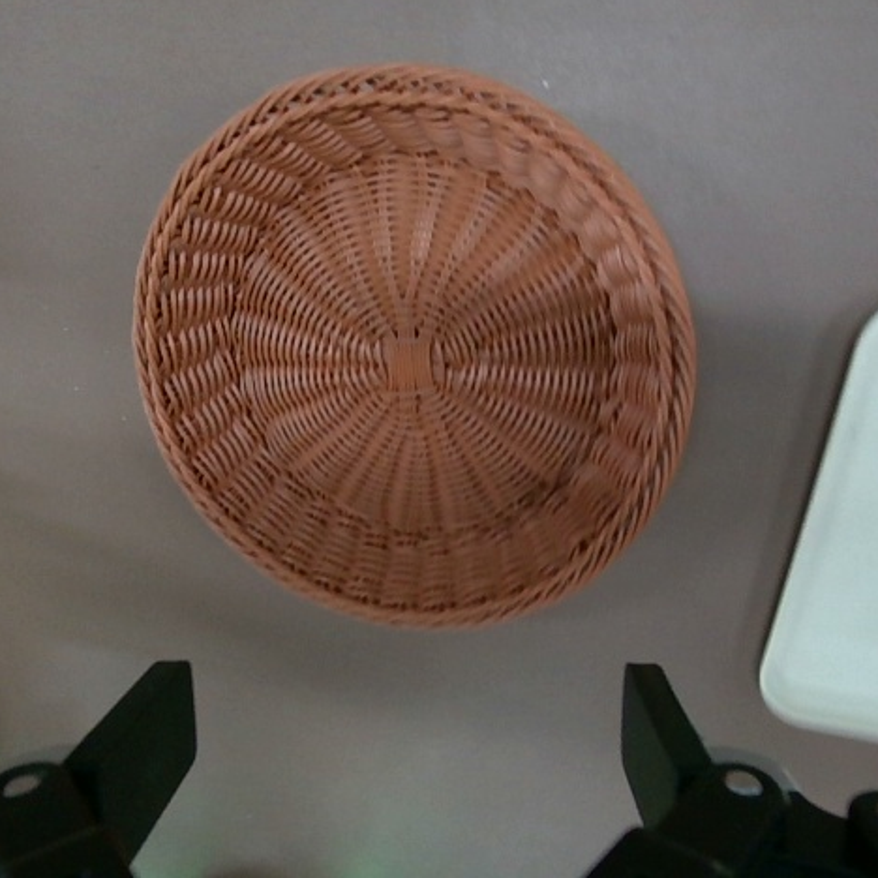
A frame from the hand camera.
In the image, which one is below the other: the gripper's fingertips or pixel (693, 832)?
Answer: Pixel (693, 832).
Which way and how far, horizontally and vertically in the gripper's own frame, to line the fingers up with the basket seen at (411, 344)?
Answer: 1.8 centimeters left / 6.3 centimeters up.
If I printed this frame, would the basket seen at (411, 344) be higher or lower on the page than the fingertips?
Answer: Higher.
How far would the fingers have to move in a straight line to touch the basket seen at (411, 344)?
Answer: 26.1 centimeters.
